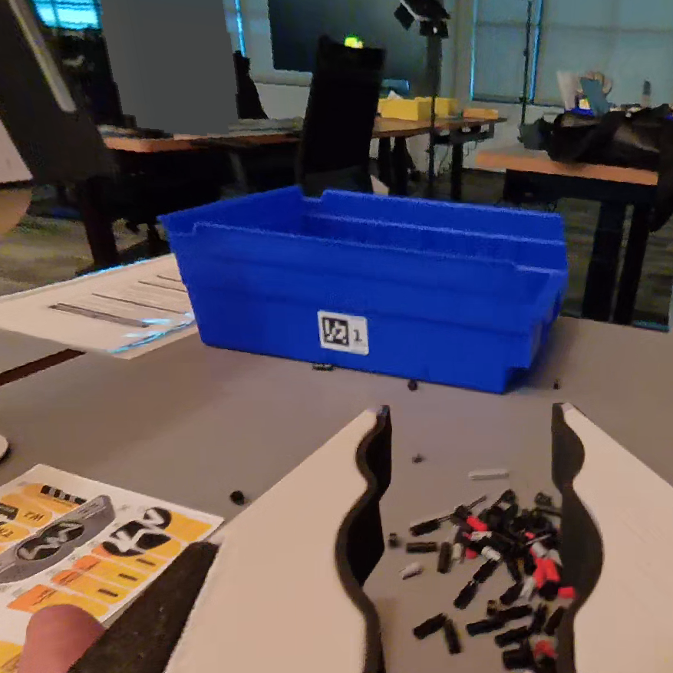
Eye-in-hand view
Question: I need to know: is the surface at <448, 119> nearer the camera than the surface at <479, 366> is? Yes or no?
Answer: no

Question: ok so the blue bin at <371, 288> and the surface at <598, 253>, which one is further away from the camera in this shot
Answer in a sentence.
Answer: Out of the blue bin at <371, 288> and the surface at <598, 253>, the one further from the camera is the surface at <598, 253>.

Question: The surface at <18, 376> — depth? Measure in m. Answer in a sentence.
Answer: Judging by eye, the surface at <18, 376> is 0.525 meters from the camera.

Question: For the surface at <204, 606> and the surface at <49, 140>, whose distance to the camera is larger? Answer in a sentence.
Answer: Of the surface at <204, 606> and the surface at <49, 140>, the one with the larger depth is the surface at <49, 140>.

